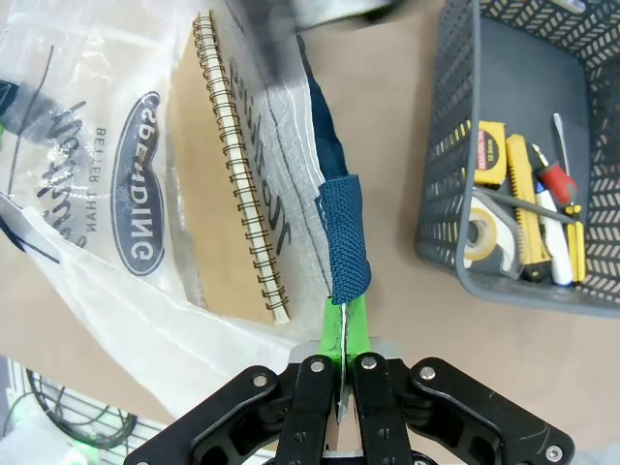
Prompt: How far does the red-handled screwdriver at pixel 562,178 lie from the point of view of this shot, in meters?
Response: 0.303 meters, roughly.

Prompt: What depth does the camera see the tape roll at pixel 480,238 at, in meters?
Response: Approximately 0.321 meters.

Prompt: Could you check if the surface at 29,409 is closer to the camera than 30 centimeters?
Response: no

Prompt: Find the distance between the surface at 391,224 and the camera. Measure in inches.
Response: Around 12.7 inches.

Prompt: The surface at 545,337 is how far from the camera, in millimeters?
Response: 325 millimeters from the camera.

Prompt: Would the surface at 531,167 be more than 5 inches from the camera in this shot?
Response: yes

